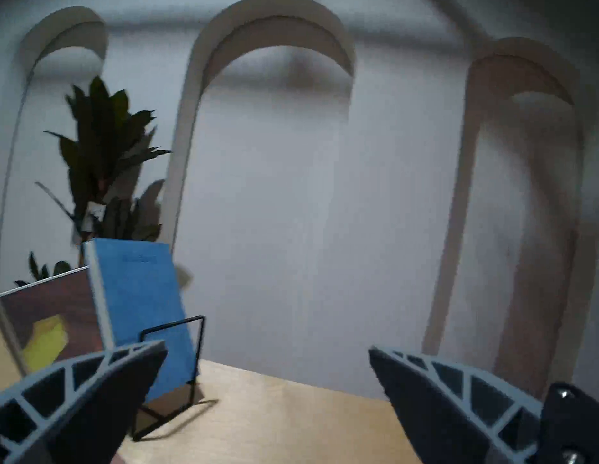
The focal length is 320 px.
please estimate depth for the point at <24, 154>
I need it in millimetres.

1694mm

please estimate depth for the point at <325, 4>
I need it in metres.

1.44m

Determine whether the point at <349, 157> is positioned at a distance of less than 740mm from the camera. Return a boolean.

false

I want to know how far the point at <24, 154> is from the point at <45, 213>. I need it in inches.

18in

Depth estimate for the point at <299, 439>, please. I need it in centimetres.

40cm

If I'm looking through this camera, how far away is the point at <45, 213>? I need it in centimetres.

165cm

